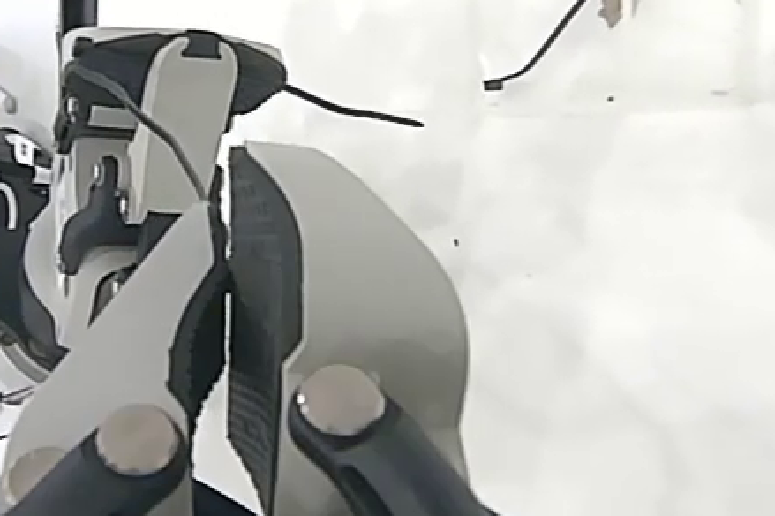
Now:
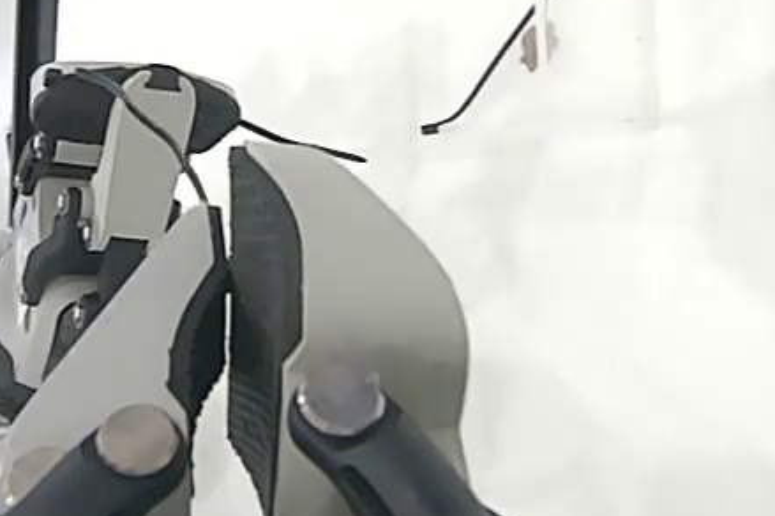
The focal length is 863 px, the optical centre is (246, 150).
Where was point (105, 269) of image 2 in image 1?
[143, 241]
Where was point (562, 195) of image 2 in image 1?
[640, 167]
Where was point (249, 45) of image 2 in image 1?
out of view
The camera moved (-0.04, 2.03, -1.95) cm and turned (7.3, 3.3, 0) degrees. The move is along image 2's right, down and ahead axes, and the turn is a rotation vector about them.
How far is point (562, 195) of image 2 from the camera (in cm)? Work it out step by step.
Same point in image 1: (640, 167)
Lens distortion: too large to triangulate
Depth ≈ 24.7 cm
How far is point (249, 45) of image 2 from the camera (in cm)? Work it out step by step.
Same point in image 1: out of view, so can't triangulate
Depth ≈ 39.7 cm
